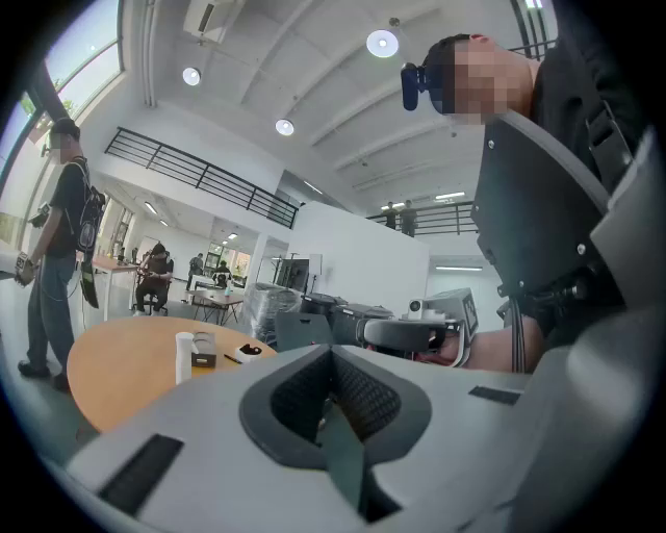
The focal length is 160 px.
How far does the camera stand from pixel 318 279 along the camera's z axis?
4434 mm

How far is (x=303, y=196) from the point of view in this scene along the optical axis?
27.777 feet

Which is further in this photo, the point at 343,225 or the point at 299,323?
the point at 343,225

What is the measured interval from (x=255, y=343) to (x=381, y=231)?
3.367 meters

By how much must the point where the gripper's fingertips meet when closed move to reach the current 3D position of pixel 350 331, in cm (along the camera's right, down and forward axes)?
(24.8, 94.8, 202.9)

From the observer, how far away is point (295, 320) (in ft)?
5.510

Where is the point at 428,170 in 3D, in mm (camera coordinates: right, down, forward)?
(4640, -4463, 6269)

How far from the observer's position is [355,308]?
7.537ft

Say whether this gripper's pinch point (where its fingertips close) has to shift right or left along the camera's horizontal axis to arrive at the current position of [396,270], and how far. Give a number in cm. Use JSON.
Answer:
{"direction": "right", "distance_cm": 132.9}

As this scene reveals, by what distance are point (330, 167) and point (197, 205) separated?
6.593 meters

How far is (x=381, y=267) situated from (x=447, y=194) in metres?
7.299

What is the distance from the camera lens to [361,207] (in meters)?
9.719

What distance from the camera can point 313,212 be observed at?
5912 millimetres

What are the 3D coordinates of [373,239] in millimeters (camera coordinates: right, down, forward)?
(990, -542, 3726)

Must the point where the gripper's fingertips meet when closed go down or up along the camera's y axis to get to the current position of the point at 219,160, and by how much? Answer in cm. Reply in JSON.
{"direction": "up", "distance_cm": 390.3}

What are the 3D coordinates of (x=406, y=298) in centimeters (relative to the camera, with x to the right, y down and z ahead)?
(141.5, 69.3, 279.9)

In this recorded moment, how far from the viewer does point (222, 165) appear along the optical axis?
4.679 m

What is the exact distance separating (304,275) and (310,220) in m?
2.508

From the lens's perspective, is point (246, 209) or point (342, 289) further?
point (246, 209)

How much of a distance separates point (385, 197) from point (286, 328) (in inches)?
381.00

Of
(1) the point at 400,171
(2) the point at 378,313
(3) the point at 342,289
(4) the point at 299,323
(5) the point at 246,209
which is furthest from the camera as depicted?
(1) the point at 400,171

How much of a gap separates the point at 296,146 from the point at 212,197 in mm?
4430

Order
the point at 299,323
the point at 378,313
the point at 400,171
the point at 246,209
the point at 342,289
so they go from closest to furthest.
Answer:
the point at 299,323 → the point at 378,313 → the point at 342,289 → the point at 246,209 → the point at 400,171

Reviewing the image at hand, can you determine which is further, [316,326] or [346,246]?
[346,246]

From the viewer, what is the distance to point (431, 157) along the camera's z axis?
555.8 cm

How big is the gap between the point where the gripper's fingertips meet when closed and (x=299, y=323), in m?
1.736

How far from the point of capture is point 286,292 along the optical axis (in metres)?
2.277
